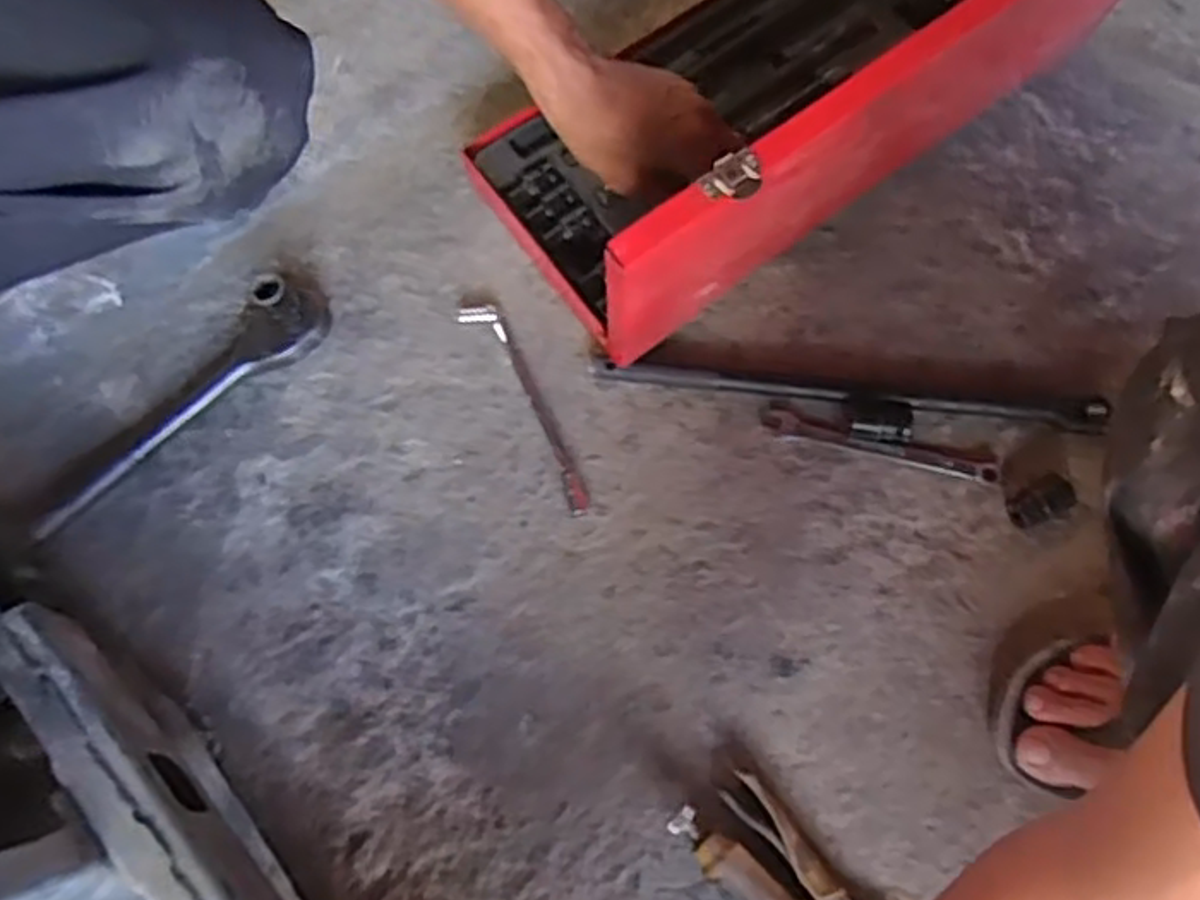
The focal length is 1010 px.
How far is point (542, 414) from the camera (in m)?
0.679
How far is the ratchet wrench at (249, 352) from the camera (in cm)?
66.5
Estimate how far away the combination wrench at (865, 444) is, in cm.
67.8
